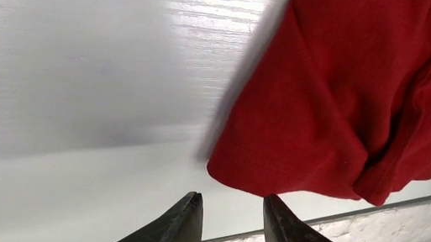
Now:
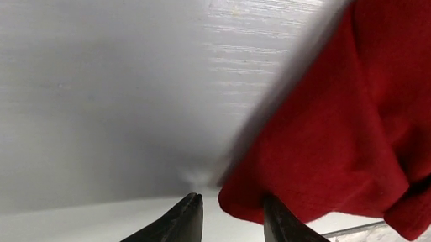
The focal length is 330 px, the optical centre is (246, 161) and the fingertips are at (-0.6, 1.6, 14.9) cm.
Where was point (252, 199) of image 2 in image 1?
[233, 163]
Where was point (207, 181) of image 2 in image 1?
[197, 151]
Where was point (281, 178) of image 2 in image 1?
[256, 143]
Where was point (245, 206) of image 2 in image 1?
[228, 171]
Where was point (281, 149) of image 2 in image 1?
[253, 116]
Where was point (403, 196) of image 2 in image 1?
[365, 165]
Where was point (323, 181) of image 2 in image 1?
[292, 148]
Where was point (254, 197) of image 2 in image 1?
[236, 162]
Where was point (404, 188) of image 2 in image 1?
[364, 157]
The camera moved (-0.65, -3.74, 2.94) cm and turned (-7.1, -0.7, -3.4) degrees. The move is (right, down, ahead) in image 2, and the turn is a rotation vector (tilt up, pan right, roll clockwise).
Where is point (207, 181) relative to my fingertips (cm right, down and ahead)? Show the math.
Same point in image 1: (197, 151)
Lens distortion: small
Without the rotation = (197, 151) rotated by (7.1, 0.7, 3.4) degrees = (202, 107)
Shift in y = 107 - 181 = -74 px
Pixels from centre = 107 - 161 = -54 px
Depth = (focal length · move down - pixels from centre · move ahead) / shift = (330 · (-3.74) - (-54) · 2.94) / (-74) = (-1234.2 - (-158.76)) / (-74) = -1075.44 / (-74) = 14.5 cm
Right of the camera = (x - centre x) · depth / focal length = (207 - 246) · 14.5 / 330 = -1.7 cm
Down from the camera = (y - centre y) · depth / focal length = (181 - 161) · 14.5 / 330 = 0.9 cm
From the fingertips = (right, down, depth) - fingertips = (-1.7, 0.9, 14.5) - (-0.6, 1.6, 14.9) = (-1.1, -0.7, -0.4) cm
Would closing now pinch that exact spot? yes
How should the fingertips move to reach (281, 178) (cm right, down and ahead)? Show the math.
Same point in image 1: (256, 143)
Lens distortion: small
Without the rotation = (256, 143) rotated by (7.1, 0.7, 3.4) degrees = (263, 102)
Shift in y = 102 - 178 = -76 px
Pixels from centre = 102 - 161 = -59 px
Depth = (focal length · move down - pixels from centre · move ahead) / shift = (330 · (-3.74) - (-59) · 2.94) / (-76) = (-1234.2 - (-173.46)) / (-76) = -1060.74 / (-76) = 14.0 cm
Right of the camera = (x - centre x) · depth / focal length = (281 - 246) · 14.0 / 330 = 1.5 cm
Down from the camera = (y - centre y) · depth / focal length = (178 - 161) · 14.0 / 330 = 0.7 cm
From the fingertips = (right, down, depth) - fingertips = (1.5, 0.7, 14.0) - (-0.6, 1.6, 14.9) = (2.1, -0.9, -0.9) cm
Would closing now pinch that exact spot? maybe
